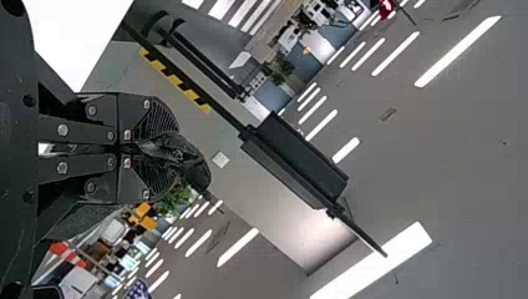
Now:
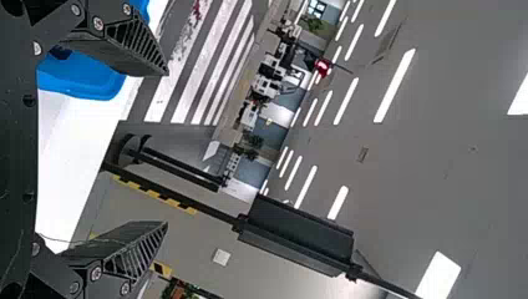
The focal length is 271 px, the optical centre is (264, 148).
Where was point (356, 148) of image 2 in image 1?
[384, 106]
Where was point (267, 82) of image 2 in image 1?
[319, 6]
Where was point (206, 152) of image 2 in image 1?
[234, 61]
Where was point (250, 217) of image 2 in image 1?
[259, 131]
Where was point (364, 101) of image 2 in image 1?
[414, 60]
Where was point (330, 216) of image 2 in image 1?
[334, 158]
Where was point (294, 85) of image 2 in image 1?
[347, 19]
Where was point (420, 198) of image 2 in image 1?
[425, 172]
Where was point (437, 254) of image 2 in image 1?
[416, 224]
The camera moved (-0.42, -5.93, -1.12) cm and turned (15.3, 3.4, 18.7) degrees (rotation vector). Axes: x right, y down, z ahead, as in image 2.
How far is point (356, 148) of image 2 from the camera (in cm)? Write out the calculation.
In image 1: (384, 106)
Lens distortion: small
Corrected for the turn = (384, 106) rotated by (-15.3, -3.4, -18.7) degrees = (356, 146)
Disparity in y = 146 - 148 = -2 px, too small to triangulate
Depth ≈ 444.4 cm
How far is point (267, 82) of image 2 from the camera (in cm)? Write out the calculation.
In image 1: (319, 6)
Lens distortion: small
Corrected for the turn = (319, 6) rotated by (-15.3, -3.4, -18.7) degrees = (266, 82)
Disparity in x = 266 - 267 = -1 px, too small to triangulate
Depth ≈ 833.3 cm
